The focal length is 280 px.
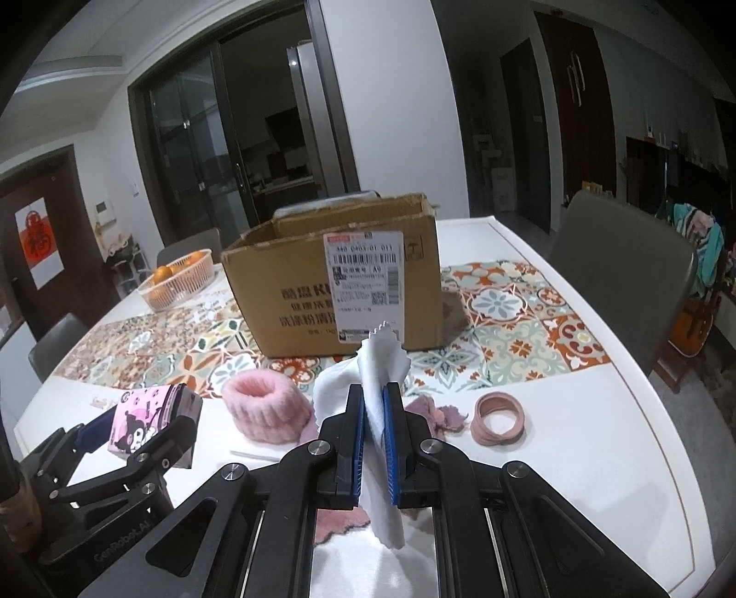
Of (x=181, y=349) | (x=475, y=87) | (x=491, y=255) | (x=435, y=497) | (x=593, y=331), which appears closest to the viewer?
(x=435, y=497)

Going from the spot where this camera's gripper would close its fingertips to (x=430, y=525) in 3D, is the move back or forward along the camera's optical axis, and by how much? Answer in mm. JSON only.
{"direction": "forward", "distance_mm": 27}

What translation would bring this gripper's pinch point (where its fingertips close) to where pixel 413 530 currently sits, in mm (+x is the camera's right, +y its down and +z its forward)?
(28, 112, 27)

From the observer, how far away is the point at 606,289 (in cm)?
33.7

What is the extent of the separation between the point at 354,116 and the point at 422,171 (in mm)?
474

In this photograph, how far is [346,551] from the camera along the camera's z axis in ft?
0.488

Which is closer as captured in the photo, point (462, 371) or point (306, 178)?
point (462, 371)

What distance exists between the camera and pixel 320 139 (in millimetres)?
1421

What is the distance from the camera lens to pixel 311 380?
0.308 m

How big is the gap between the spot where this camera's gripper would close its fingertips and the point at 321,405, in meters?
0.030

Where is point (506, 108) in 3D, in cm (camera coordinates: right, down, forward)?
(162.4, -252.2, 245.9)

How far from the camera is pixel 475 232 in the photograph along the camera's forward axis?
0.611 meters

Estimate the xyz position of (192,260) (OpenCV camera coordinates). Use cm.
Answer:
(-51.9, -16.4, 68.9)

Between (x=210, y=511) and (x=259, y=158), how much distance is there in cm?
417.6

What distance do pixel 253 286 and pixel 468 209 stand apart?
4.717 ft

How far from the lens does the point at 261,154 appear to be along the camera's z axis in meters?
3.207

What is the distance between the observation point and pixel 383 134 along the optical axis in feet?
4.102

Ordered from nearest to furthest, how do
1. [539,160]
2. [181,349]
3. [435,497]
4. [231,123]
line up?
[435,497]
[181,349]
[231,123]
[539,160]

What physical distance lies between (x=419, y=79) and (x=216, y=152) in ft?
4.307

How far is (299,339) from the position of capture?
322mm

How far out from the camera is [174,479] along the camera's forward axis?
20.5cm

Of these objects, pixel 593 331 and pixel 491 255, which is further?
pixel 491 255

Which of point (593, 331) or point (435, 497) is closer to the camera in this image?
point (435, 497)

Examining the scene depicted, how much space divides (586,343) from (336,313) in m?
0.292

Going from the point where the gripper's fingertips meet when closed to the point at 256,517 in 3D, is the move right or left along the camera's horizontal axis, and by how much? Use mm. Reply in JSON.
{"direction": "left", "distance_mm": 32}

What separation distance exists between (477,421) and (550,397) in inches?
3.34

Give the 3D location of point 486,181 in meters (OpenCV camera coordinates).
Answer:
(1.452, -1.721, 3.087)
